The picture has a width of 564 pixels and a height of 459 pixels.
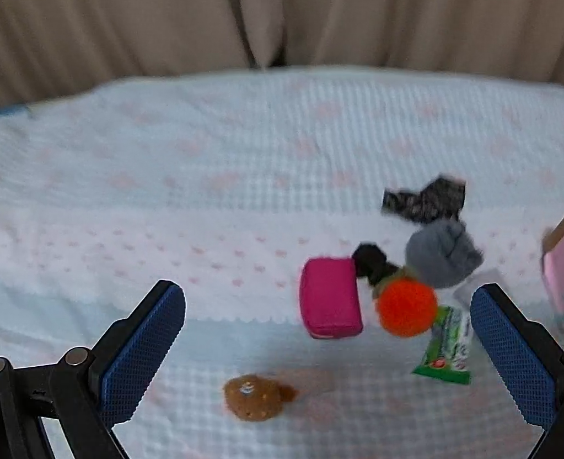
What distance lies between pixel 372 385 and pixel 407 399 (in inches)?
1.90

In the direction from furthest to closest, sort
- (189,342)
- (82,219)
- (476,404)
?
(82,219) → (189,342) → (476,404)

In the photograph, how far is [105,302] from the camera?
469 mm

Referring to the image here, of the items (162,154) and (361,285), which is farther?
(162,154)

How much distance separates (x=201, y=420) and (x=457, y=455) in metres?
0.32

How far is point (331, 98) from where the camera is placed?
65.3cm

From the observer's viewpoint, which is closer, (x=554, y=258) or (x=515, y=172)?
(x=554, y=258)

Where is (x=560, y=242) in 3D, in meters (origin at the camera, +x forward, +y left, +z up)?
(0.394, -0.421, -0.032)

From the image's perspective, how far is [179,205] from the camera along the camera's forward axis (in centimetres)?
55.4

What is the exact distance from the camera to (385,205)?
50.2 centimetres

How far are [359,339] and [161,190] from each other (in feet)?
1.32

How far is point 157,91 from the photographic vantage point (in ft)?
2.37

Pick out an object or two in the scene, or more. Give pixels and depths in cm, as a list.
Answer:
- grey balled sock (442, 261): 40.9 cm
- brown plush (252, 397): 35.2 cm
- green wipes packet (444, 347): 36.3 cm
- dark patterned cloth (424, 199): 50.3 cm
- orange pom-pom (406, 308): 39.7 cm
- bed (164, 191): 56.8 cm

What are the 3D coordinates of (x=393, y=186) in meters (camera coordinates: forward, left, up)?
(0.545, -0.186, 0.070)

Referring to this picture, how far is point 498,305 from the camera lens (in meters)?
0.09

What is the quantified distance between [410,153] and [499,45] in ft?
1.22

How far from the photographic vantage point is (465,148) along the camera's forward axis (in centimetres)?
57.2

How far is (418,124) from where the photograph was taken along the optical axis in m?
0.61
